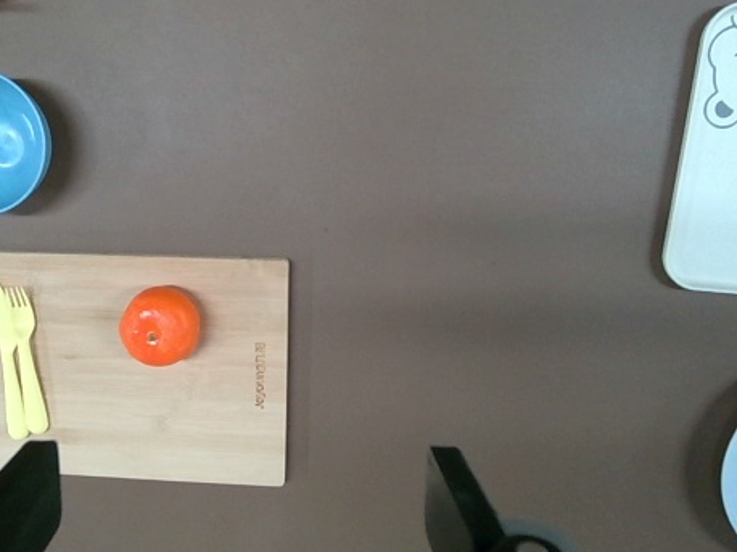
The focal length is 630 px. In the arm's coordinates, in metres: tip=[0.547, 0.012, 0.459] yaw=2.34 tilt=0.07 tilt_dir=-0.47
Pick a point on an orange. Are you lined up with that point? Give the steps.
Orange: at (158, 327)
Where the gripper would land: (303, 255)
Error right in the picture ≈ -0.131 m
Error up in the picture ≈ -0.056 m
Picture right, in the arm's axes = (cos(yaw), sin(yaw)) = (cos(2.34), sin(2.34)) = (-0.696, 0.718)
Picture up, in the arm's axes = (-sin(yaw), cos(yaw)) = (-0.718, -0.696)
Move = error right × picture right + error up × picture up = -0.131 × (-0.696, 0.718) + (-0.056) × (-0.718, -0.696) = (0.131, -0.055) m
Target = tip + move = (0.547, 0.012) + (0.131, -0.055) = (0.678, -0.043) m
Length of the move = √(0.131² + (-0.055)²) = 0.142 m
Lined up (within 0.02 m)? 0.142 ≥ 0.02, so no
